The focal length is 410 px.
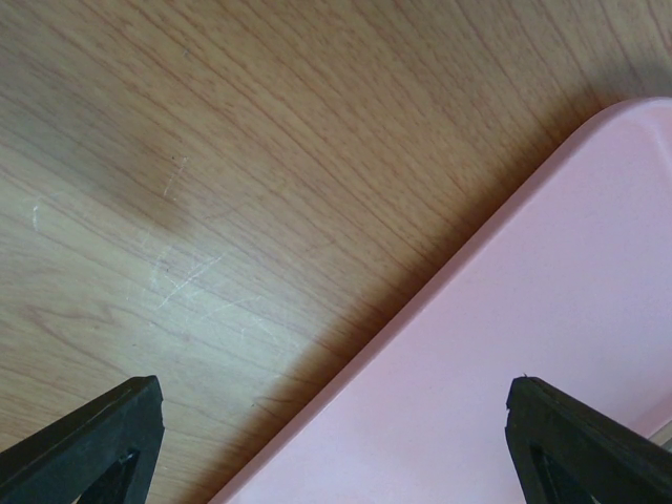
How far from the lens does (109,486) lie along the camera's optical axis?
0.258 ft

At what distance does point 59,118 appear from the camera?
0.101 m

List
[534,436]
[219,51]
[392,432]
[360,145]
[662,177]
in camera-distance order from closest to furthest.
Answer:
[534,436]
[219,51]
[360,145]
[662,177]
[392,432]

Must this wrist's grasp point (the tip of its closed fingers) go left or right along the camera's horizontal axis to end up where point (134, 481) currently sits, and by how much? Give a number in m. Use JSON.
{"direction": "left", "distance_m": 0.041}

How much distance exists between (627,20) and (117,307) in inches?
7.37

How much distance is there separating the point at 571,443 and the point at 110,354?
134 mm

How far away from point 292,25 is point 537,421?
10.9 centimetres

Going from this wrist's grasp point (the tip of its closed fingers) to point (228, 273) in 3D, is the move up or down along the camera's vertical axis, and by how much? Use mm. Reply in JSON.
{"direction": "up", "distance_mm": 28}

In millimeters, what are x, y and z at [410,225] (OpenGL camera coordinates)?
(28, 10, -146)

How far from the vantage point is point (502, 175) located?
0.480ft

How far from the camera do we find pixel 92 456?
6.8 centimetres

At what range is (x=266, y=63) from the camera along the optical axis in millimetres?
108

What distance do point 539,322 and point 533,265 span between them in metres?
0.036

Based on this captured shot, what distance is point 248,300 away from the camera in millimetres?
142

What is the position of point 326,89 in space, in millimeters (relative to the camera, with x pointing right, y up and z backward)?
(-2, 46, -116)

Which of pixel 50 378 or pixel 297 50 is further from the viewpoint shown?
pixel 50 378

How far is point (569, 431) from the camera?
72mm

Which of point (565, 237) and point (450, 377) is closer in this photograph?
point (565, 237)

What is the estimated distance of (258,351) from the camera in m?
0.154

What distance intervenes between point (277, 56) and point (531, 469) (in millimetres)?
114

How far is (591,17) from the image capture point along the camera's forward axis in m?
0.127

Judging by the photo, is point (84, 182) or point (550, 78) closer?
point (84, 182)

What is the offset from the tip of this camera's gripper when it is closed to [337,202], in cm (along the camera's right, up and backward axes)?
(0.1, 5.1, -3.8)

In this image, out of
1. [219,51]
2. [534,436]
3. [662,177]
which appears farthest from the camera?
[662,177]

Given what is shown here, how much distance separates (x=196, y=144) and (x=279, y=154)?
0.023 m

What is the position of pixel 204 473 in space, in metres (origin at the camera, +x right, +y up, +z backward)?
(-0.056, -0.096, -0.178)

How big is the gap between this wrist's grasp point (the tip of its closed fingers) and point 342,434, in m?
0.103
